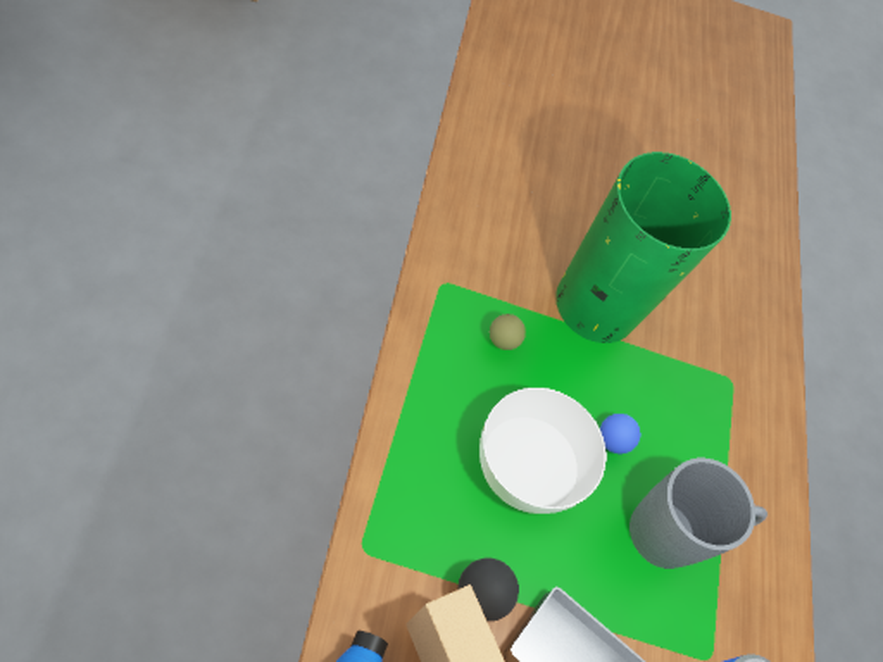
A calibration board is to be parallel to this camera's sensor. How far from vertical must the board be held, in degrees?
59 degrees.
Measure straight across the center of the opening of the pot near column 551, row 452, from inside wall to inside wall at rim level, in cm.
12.5 cm.
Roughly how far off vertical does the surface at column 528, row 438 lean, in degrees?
90 degrees.
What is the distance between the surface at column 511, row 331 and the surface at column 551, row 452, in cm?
13.5 cm.
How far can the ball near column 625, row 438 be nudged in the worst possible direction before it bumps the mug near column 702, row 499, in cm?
4.7 cm.
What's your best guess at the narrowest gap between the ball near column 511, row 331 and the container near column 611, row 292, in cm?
6.2 cm.
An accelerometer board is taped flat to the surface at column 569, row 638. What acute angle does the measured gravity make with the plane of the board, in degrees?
90 degrees.
